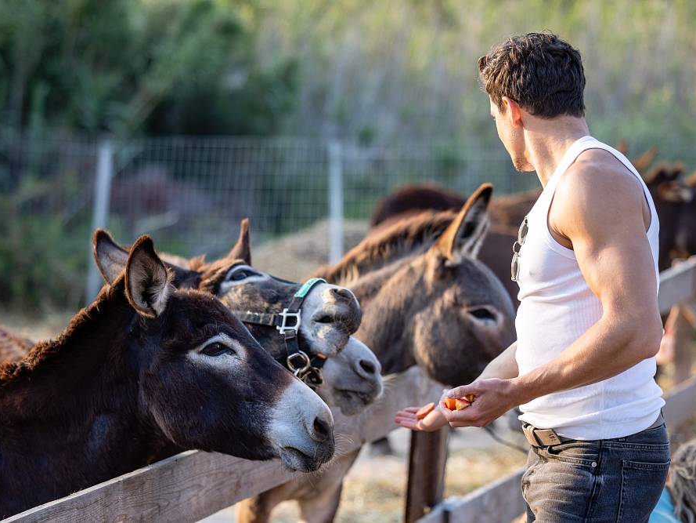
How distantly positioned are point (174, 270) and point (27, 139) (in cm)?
1666

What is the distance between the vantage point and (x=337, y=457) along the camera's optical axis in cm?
614

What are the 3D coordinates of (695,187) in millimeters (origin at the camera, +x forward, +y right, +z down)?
(16590, 3663, -776)

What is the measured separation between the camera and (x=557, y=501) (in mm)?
3851

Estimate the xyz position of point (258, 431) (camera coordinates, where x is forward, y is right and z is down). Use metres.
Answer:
(4.44, -0.25, 0.48)

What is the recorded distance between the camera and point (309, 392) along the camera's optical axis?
4.49m

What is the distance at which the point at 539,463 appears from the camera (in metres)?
4.12

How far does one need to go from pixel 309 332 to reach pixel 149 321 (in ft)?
2.80

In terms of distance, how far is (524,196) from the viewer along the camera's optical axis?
553 inches

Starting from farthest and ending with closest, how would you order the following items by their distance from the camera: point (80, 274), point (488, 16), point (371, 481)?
point (488, 16), point (80, 274), point (371, 481)

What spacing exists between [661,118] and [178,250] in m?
12.9

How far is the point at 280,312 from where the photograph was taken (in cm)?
549

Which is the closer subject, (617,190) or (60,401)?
(617,190)

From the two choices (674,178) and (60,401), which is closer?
(60,401)

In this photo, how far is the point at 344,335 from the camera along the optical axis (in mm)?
5418

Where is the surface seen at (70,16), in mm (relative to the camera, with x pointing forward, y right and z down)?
(25044, -4404, -3871)

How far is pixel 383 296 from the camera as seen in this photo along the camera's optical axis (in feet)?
24.8

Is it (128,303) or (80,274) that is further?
(80,274)

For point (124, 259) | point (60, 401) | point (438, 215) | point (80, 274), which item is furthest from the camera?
point (80, 274)

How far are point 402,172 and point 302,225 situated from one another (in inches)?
72.4

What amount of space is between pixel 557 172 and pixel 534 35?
0.35 metres

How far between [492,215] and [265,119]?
14.9 meters

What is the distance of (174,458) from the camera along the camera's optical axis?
455cm
